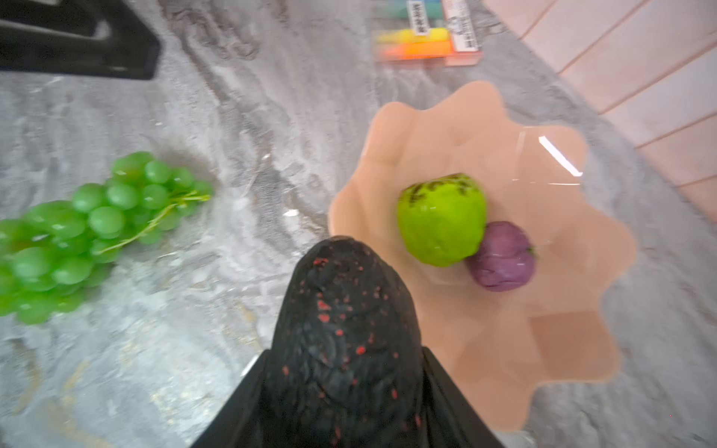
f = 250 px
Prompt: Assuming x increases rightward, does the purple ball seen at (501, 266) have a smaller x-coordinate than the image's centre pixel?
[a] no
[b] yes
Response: a

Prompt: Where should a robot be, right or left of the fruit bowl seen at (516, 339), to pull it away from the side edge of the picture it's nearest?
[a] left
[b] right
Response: a

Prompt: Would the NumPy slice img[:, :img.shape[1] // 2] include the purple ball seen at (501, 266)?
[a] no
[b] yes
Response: a

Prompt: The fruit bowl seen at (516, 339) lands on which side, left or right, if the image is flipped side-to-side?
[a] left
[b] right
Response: a

